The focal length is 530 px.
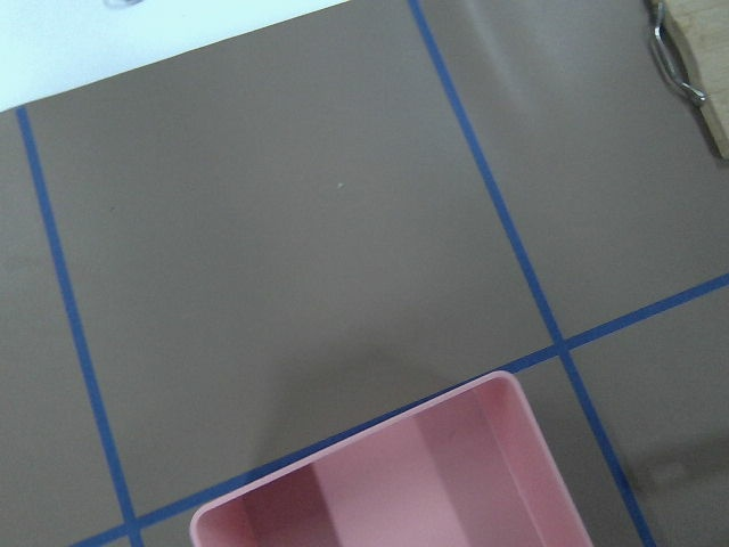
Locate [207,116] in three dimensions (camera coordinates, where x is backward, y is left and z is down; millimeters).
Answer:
(-520, 154, -157)

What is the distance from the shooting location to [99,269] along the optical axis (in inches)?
19.28

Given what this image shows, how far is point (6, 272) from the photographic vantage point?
1.599 ft

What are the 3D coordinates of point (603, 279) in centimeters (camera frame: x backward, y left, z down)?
(-49.6, -22.3, 0.3)

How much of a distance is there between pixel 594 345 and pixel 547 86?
0.261 metres

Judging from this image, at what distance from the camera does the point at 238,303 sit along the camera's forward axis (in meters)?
0.487

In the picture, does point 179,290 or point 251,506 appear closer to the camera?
point 251,506

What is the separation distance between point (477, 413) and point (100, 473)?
33.2 cm

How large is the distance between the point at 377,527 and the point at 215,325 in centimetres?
22.5

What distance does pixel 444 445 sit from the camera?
463 mm

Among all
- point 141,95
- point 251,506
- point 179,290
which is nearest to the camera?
point 251,506

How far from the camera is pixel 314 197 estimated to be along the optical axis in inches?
19.97

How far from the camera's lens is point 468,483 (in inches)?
18.00

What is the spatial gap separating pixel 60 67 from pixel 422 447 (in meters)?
0.506

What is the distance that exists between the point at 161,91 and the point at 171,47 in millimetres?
49

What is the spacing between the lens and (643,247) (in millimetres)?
503

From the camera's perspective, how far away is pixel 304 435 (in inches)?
18.31

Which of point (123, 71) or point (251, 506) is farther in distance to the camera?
point (123, 71)

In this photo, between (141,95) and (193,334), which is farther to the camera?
(141,95)

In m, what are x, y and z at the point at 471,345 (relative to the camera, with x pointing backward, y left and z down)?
(-0.483, -0.096, 0.063)

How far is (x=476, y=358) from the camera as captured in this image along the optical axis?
481 millimetres

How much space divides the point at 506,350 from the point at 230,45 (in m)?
0.404

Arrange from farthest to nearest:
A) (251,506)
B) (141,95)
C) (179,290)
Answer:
(141,95) > (179,290) > (251,506)
